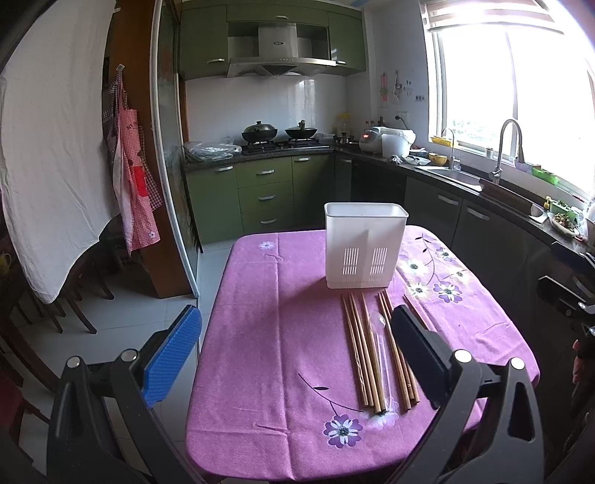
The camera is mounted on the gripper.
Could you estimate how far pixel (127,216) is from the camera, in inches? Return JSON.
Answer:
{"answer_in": 38.6}
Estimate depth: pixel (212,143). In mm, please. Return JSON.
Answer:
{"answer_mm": 1712}
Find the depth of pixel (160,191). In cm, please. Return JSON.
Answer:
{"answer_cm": 108.9}
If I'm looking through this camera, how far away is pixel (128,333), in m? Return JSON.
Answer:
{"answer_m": 1.130}
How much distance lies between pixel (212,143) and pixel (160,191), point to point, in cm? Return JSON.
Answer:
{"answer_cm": 83.6}
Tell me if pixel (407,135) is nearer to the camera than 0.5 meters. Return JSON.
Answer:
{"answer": false}
